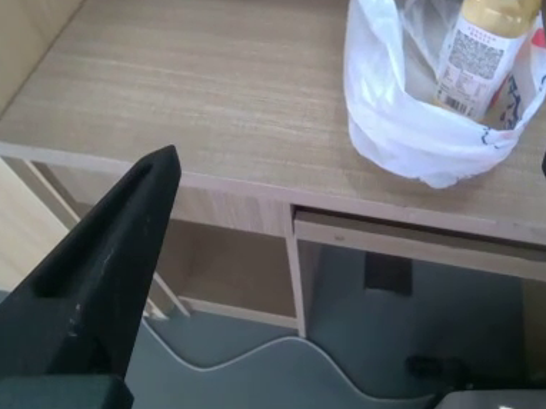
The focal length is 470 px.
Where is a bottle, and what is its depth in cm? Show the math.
Location: (502, 5)
Endpoints: (460, 13), (522, 43)
Apparent span = sqrt((522 - 460)**2 + (43 - 13)**2) = 69 px
True span ~ 5.8 cm
Distance = focal length * true span / apparent span = 470 * 5.8 / 69 = 39.5 cm
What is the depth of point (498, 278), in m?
1.114
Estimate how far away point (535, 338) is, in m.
0.968
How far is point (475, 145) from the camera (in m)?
0.386
